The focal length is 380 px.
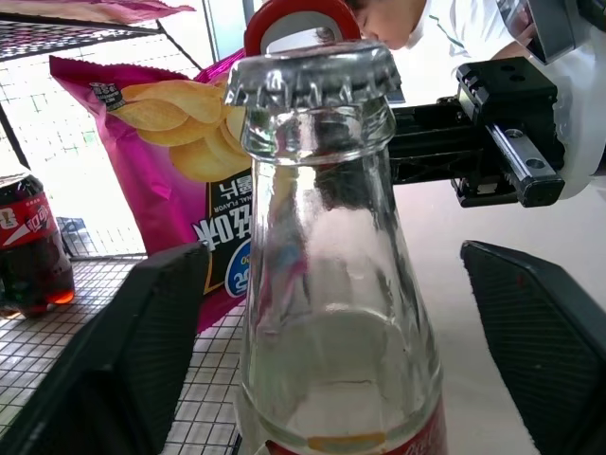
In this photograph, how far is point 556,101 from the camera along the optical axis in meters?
0.14

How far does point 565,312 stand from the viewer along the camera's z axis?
6.2cm

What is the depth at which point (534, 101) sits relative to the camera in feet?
0.45

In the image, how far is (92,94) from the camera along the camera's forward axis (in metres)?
0.21

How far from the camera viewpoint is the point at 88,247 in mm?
425

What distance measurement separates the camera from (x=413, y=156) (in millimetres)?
153

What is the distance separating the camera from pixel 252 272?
0.09 meters

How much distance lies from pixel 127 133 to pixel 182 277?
0.558 feet

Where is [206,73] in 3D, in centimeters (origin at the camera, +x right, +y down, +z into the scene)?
(-6.8, -11.2, 26.6)

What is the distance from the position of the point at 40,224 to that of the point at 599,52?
0.36m

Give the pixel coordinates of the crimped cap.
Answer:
(311,76)

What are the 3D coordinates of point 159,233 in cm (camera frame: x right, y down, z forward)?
(-9.3, 0.3, 24.3)

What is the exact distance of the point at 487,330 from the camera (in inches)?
3.38

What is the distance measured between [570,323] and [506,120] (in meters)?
0.10

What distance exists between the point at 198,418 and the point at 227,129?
0.17 meters

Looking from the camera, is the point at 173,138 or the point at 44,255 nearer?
the point at 173,138

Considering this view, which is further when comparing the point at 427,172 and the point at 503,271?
the point at 427,172

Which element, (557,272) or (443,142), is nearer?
(557,272)
